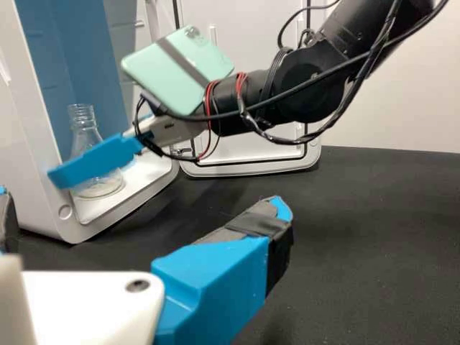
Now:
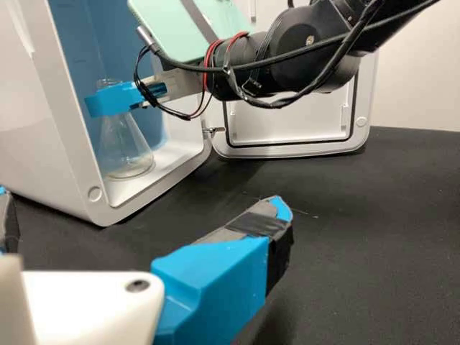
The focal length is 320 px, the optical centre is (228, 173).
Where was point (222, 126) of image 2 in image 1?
[189, 147]
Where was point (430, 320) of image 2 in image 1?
[367, 307]
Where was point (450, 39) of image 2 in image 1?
[385, 70]
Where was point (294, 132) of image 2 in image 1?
[255, 152]
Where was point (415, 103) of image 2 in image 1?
[361, 125]
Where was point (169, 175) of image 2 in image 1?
[139, 194]
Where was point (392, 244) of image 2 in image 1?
[338, 247]
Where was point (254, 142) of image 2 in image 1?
[219, 161]
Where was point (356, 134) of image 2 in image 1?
[310, 152]
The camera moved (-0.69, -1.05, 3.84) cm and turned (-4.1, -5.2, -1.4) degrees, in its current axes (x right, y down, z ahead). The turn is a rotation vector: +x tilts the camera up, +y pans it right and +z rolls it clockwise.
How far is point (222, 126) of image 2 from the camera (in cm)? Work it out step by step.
Match in image 1: (189, 147)
Lens distortion: small
Without the rotation = (189, 147) rotated by (4.1, 5.2, 1.4) degrees = (219, 123)
Shift in x = 219 - 222 = -3 px, too small to triangulate
Estimated depth ≈ 55.4 cm
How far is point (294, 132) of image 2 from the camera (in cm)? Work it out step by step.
Match in image 1: (255, 152)
Lens distortion: small
Without the rotation = (255, 152) rotated by (4.1, 5.2, 1.4) degrees = (286, 129)
Shift in x = 286 - 294 = -8 px, too small to triangulate
Estimated depth ≈ 55.6 cm
